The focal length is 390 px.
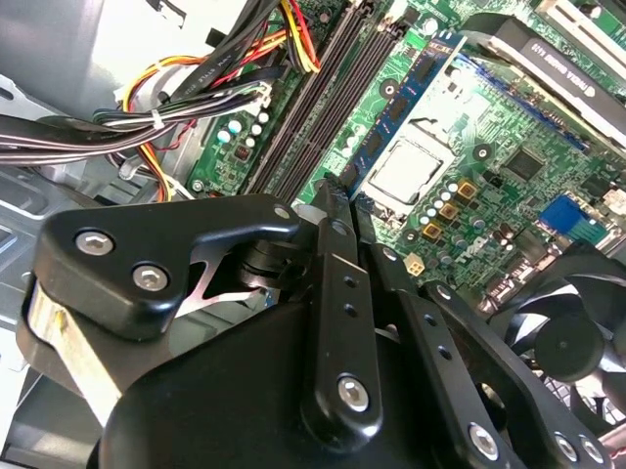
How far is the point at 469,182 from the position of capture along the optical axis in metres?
0.256

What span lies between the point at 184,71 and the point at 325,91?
9.0cm

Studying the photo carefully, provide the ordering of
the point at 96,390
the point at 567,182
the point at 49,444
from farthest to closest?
1. the point at 567,182
2. the point at 49,444
3. the point at 96,390

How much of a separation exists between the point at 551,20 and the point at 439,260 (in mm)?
164

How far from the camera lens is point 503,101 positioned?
23.2cm

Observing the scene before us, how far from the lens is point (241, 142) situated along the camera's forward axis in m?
0.242

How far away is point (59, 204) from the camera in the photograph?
19.3 cm

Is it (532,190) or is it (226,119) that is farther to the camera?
(532,190)

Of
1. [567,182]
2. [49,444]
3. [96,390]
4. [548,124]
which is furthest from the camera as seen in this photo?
[567,182]

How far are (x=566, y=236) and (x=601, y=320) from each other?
7.1 cm

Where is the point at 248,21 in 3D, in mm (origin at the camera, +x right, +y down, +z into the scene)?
(-26, -86, 158)

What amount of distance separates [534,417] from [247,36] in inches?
6.35

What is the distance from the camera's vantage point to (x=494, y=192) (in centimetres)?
26.3

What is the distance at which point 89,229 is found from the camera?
0.074 metres

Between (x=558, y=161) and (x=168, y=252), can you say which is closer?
(x=168, y=252)

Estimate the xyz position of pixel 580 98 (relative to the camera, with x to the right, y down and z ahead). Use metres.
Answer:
(0.114, -0.057, 0.163)

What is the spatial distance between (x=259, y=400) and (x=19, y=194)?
0.189 m

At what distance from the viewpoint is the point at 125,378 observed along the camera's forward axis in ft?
0.206

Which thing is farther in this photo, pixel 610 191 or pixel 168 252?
pixel 610 191

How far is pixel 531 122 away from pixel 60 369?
0.869ft

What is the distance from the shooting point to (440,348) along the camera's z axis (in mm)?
85

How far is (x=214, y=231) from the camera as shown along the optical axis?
92mm

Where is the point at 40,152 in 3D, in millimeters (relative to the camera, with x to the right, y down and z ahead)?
(-117, -35, 166)
